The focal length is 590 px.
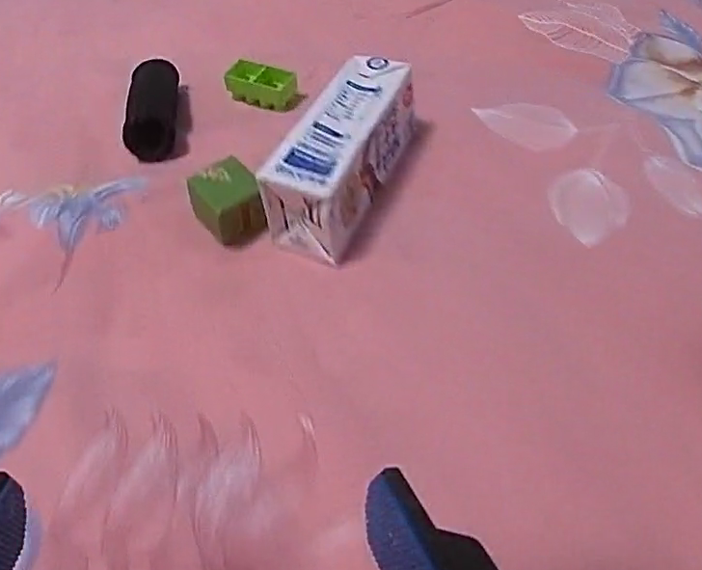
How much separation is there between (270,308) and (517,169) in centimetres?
16.1

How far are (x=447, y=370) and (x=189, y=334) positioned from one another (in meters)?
0.113

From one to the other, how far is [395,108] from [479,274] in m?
0.100

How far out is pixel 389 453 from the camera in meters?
0.215

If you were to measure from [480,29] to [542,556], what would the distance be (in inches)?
14.78

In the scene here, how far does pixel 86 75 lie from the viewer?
0.417 m

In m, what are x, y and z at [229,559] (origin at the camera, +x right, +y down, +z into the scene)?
(-0.039, 0.095, 0.186)

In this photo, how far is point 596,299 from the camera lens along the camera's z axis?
0.259 meters

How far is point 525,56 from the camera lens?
15.62 inches

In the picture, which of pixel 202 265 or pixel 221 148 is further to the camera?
pixel 221 148

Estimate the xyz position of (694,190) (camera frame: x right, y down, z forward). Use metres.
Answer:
(0.206, -0.057, 0.302)

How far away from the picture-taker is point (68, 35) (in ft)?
1.581

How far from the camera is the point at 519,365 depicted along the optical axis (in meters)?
0.240

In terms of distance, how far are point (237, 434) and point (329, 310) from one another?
7.1 cm

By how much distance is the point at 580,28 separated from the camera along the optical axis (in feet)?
1.402

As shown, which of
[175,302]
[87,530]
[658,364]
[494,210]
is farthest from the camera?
[494,210]

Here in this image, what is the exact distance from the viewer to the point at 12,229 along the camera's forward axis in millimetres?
296

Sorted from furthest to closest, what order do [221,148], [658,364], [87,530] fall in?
[221,148], [658,364], [87,530]

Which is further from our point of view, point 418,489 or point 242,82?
point 242,82

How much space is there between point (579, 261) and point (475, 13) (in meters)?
0.266

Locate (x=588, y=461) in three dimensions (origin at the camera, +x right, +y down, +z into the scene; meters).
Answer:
(0.095, 0.064, 0.210)

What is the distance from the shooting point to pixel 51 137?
361mm
